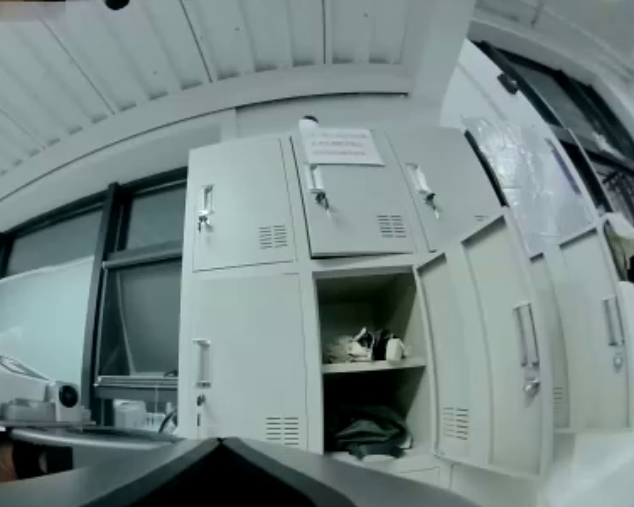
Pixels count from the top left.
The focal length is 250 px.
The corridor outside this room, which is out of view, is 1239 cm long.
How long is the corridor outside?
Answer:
The corridor outside is 1239 cm long.
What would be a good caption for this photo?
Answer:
A wide-angle look at a metal locker cabinet with a door left open.
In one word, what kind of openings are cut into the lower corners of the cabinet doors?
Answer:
Slots
What's the range from the camera to the point near (x=370, y=430) (mm)? Roughly is fine. Don't use digits.
Answer:
Five hundred thirty-two millimetres.
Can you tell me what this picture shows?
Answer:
It shows a pale metal locker cabinet in a room with dark-framed windows, with one compartment open to reveal a few items on its shelves.
